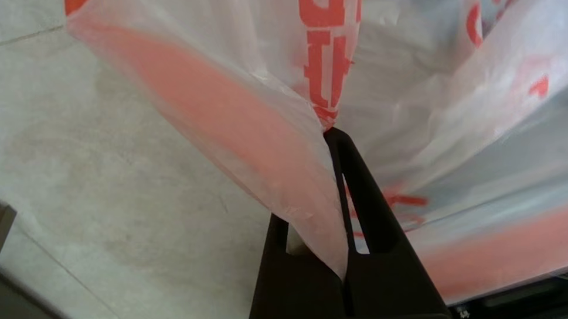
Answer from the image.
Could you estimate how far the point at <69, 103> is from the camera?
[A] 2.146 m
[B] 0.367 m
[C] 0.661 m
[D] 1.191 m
B
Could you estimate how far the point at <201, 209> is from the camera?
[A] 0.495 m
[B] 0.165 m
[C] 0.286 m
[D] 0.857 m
A
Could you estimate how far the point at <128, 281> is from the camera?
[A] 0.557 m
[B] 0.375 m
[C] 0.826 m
A
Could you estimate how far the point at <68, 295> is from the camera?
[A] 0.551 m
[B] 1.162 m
A
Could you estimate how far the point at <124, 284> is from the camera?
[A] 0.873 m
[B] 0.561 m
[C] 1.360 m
B
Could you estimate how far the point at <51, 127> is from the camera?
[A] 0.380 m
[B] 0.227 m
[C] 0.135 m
A
